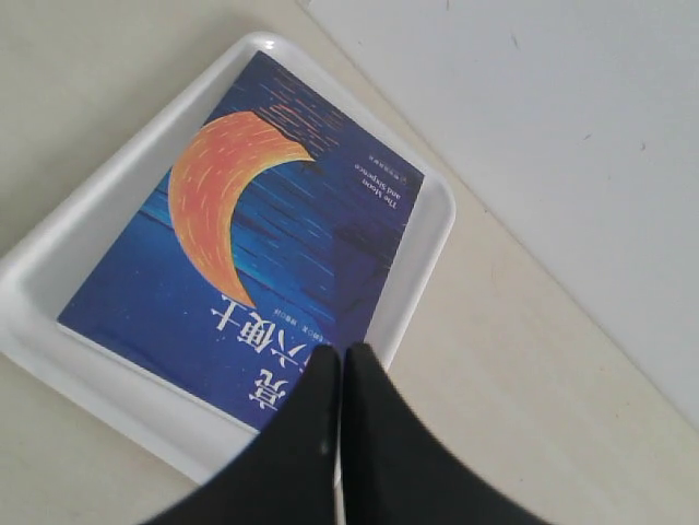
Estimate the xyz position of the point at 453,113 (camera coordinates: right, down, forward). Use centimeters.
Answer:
(8.0, -9.7, 40.8)

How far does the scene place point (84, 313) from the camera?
25.6 cm

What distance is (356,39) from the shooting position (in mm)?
416

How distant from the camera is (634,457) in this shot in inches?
16.77

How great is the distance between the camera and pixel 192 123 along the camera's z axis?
12.94 inches

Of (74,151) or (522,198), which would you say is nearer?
(74,151)

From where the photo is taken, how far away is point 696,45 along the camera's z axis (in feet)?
0.944

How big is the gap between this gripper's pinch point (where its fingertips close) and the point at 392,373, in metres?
0.232

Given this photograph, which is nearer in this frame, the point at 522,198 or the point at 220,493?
the point at 220,493

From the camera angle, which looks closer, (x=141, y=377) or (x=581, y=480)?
(x=141, y=377)

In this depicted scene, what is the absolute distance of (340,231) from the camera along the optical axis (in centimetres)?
34.5

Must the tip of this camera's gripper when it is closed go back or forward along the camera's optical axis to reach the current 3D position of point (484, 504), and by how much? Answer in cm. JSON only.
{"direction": "back", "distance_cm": 5.8}

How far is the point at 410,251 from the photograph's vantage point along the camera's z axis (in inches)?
15.09

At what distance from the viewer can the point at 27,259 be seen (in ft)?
0.843

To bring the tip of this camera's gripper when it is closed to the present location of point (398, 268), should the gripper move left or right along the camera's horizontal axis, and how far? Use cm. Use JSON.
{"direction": "right", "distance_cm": 3.5}

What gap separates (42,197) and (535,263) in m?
0.362

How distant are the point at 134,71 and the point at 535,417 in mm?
355

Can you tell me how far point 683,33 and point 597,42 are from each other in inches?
1.71

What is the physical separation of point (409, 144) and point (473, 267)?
4.26 inches

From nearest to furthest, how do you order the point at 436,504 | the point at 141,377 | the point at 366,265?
the point at 436,504
the point at 141,377
the point at 366,265

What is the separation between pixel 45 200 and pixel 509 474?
32.6 cm

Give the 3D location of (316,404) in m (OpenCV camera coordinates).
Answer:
(-0.005, 0.027, 0.089)

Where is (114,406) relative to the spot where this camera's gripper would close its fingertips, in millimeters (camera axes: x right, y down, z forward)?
(-110, 46, 136)

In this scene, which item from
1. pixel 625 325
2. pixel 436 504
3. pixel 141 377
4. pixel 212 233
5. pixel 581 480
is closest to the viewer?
pixel 436 504

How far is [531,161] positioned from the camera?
1.298 feet

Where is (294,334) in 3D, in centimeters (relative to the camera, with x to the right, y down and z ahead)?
(-3.0, 5.2, 30.3)

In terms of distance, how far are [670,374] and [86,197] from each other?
0.459 m
